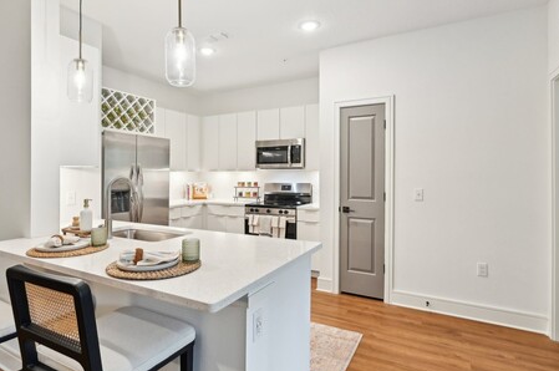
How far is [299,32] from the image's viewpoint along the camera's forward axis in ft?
11.5

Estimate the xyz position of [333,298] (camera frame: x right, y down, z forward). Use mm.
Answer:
(550, 1199, 3873)

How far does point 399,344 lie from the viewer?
288 cm

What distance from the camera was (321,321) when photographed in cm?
323

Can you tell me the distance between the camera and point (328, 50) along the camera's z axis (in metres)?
3.93

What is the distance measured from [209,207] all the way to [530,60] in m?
4.09

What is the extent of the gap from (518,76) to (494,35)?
42 cm

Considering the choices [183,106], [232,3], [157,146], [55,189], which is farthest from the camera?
[183,106]

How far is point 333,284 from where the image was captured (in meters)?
4.02

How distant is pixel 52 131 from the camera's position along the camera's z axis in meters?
2.30

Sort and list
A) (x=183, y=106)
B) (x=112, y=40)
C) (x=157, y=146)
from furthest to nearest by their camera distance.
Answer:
(x=183, y=106)
(x=157, y=146)
(x=112, y=40)

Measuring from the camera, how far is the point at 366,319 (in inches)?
131

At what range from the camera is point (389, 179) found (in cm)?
369

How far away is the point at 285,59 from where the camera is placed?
429cm

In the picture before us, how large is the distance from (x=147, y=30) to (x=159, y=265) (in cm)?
271

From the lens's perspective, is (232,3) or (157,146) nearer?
(232,3)

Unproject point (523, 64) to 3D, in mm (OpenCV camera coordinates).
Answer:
(2034, -1028, 3185)

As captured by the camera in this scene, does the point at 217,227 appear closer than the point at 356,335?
No

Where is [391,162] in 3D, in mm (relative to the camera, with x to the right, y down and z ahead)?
(1104, -235, 3680)

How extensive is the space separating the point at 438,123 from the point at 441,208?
797 millimetres

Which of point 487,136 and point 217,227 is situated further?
point 217,227

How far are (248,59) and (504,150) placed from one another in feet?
9.13

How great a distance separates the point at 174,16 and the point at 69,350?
2.83m
